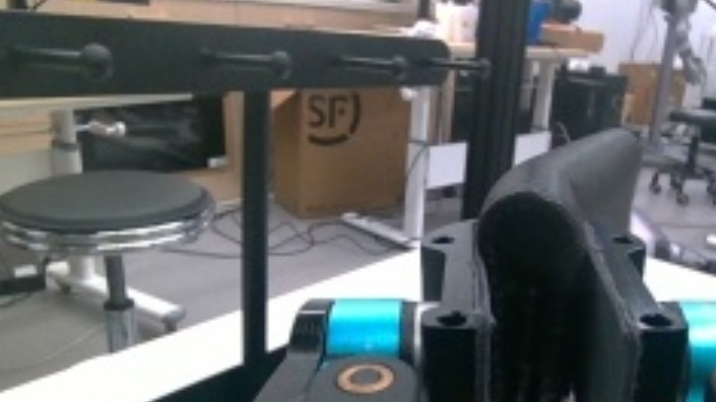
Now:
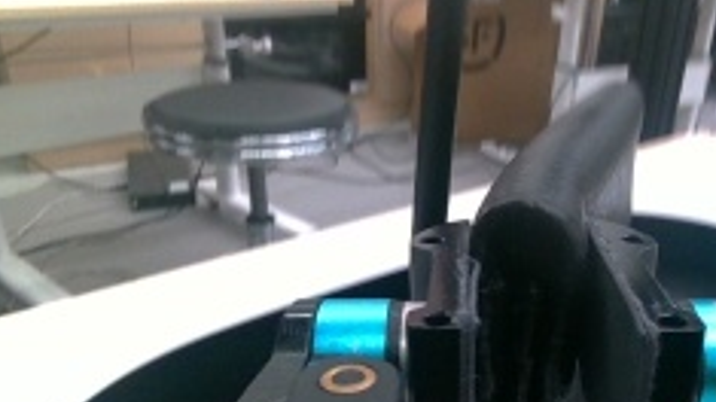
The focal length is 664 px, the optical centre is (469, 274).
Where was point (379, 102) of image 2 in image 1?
[239, 176]
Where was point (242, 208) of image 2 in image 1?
[97, 291]
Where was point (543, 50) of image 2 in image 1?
[397, 124]
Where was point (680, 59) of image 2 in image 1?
[511, 134]
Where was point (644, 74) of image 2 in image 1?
[480, 148]
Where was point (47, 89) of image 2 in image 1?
out of view
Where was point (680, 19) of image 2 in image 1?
[508, 106]
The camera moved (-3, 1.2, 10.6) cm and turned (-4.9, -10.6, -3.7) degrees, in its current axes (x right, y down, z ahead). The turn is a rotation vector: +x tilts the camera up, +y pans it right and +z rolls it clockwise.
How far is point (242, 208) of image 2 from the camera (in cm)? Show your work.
Match in image 1: (97, 291)
Lens distortion: small
With the camera's turn undone = (97, 291) rotated by (4.9, 10.6, 3.7) degrees = (245, 216)
Disparity in y = 216 - 208 = 8 px, too small to triangulate
Depth ≈ 180.3 cm
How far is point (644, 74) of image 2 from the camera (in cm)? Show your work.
Match in image 1: (480, 148)
Lens distortion: small
With the camera's turn undone = (480, 148) rotated by (4.9, 10.6, 3.7) degrees = (617, 90)
Disparity in x = 617 - 644 = -27 px
Pixels from centre = 617 - 469 = 148 px
Depth = (focal length × move right - pixels from centre × move ahead) / disparity = (664 × (-3) - 148 × 10.6) / (-27) = (-1992 - 1568.8) / (-27) = -3560.8 / (-27) = 131.9 cm
